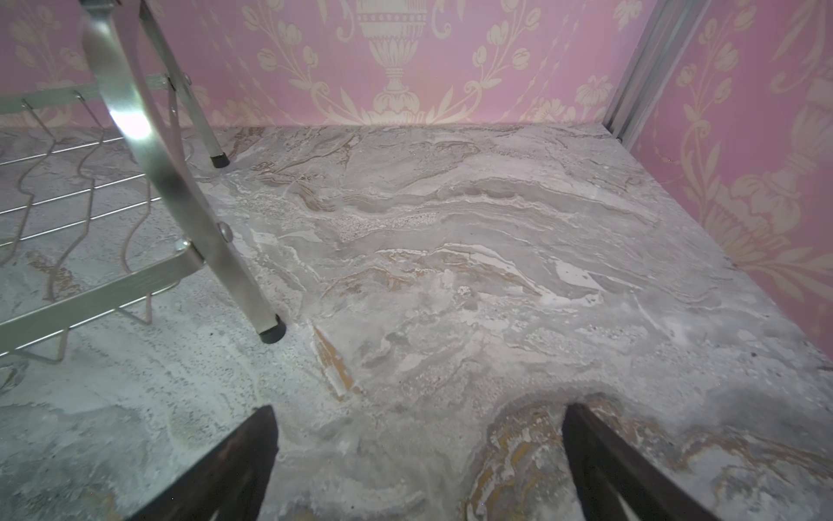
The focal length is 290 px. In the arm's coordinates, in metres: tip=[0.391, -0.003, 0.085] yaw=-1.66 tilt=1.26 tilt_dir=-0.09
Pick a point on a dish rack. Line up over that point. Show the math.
Dish rack: pixel (114, 18)
Going straight down, the gripper lands at: (417, 475)
Gap right in the picture ~ -0.120 m
Gap up in the picture ~ 0.110 m
Picture right, in the arm's axes = (cos(yaw), sin(yaw)) = (cos(-1.66), sin(-1.66)) = (-0.089, -0.996)
Picture up, in the arm's axes = (-sin(yaw), cos(yaw)) = (0.996, -0.089)
Move = gap right * picture right + gap up * picture up = -0.120 * (-0.089, -0.996) + 0.110 * (0.996, -0.089) = (0.120, 0.110) m
Target = tip + move = (0.391, -0.003) + (0.120, 0.110) = (0.511, 0.107) m
Distance to move = sqrt(0.120**2 + 0.110**2) = 0.163 m
Already lined up (within 0.02 m)? 0.163 >= 0.02, so no
